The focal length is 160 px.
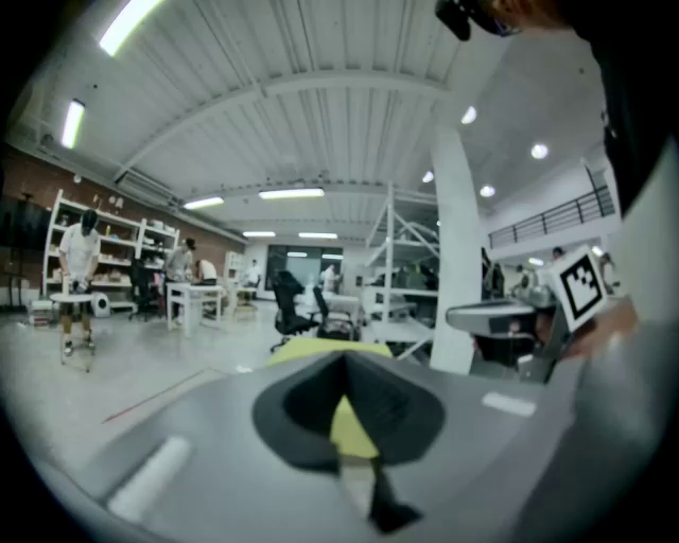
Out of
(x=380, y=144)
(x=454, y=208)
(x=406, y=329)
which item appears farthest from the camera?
(x=380, y=144)

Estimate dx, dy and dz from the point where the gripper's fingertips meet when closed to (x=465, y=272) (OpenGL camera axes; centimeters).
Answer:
(90.0, 5.6, -89.0)

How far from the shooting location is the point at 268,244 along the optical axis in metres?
5.360

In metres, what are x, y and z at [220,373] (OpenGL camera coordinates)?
(-1.258, -1.054, -1.246)

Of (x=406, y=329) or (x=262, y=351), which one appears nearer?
(x=406, y=329)

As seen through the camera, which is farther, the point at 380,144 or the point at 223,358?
the point at 380,144

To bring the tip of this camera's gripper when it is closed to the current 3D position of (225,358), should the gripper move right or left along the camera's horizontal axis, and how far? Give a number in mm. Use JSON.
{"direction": "left", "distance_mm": 1425}

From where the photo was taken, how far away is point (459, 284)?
3.288 feet

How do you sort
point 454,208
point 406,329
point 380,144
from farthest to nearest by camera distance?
point 380,144
point 406,329
point 454,208

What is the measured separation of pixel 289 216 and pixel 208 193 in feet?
7.503

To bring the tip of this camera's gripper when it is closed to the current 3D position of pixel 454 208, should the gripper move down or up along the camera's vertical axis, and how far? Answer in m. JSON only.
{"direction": "up", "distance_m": 0.553}

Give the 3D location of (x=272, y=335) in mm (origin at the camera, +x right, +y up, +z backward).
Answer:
(-1238, -1132, -2600)

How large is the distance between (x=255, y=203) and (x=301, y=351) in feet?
13.509

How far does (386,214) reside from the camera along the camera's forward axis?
1.698 metres

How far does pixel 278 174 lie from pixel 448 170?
105.29 inches

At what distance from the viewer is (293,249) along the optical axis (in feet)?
17.827

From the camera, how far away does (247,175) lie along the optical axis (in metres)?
2.478

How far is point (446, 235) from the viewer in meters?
1.125

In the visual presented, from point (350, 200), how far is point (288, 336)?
3048mm

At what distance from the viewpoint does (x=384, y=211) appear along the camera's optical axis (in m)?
1.611

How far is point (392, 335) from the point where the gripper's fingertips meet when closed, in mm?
1407

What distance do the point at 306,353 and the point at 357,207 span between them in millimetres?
3633

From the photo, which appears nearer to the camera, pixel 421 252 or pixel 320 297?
pixel 421 252

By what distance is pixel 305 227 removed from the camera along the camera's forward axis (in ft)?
15.884

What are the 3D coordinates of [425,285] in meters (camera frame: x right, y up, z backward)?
(0.763, -0.122, -1.341)

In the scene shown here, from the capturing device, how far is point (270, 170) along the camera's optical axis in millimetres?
2384

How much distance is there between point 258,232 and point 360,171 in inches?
155.17
